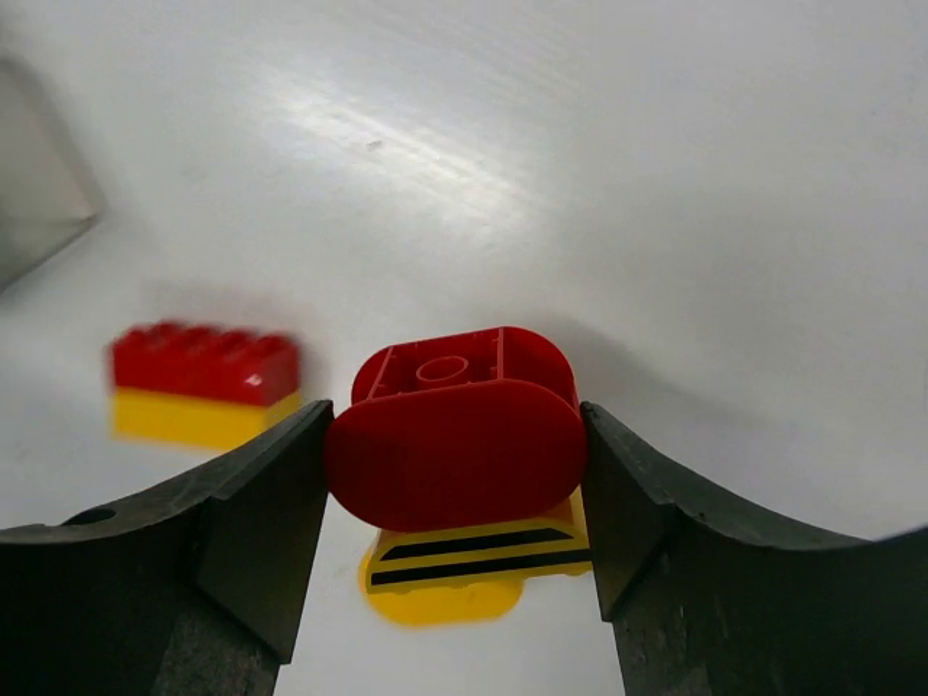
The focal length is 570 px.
[request] Does the red lego located at (458, 434) stretch wider than 5 in?
[reply] nope
